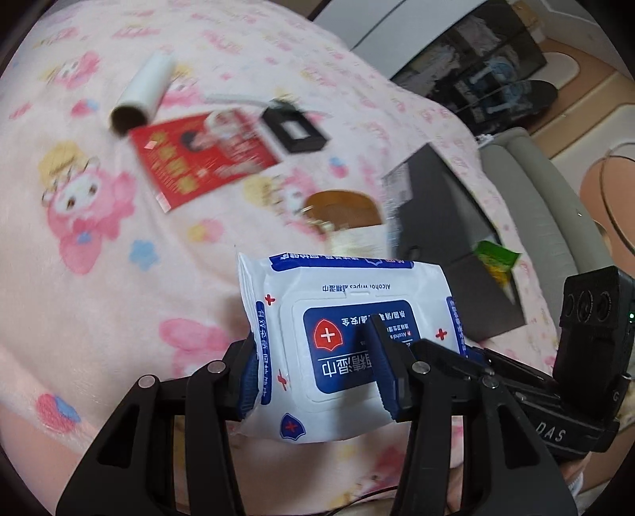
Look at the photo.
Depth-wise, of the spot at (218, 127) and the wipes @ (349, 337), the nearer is the wipes @ (349, 337).
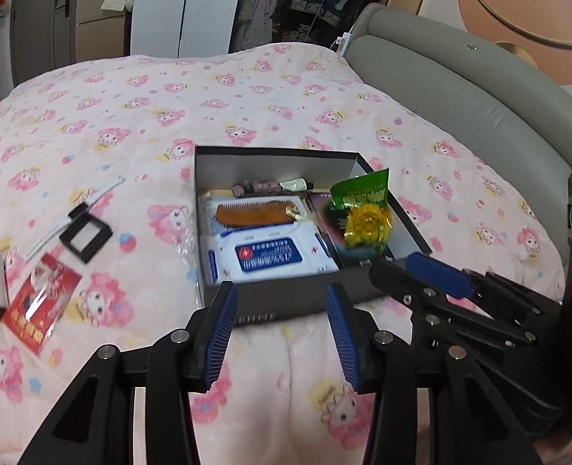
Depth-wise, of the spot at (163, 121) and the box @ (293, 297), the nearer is the box @ (293, 297).
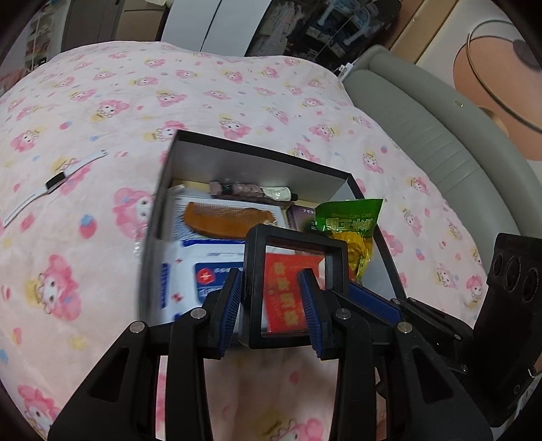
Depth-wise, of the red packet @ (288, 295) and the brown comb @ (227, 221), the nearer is the red packet.
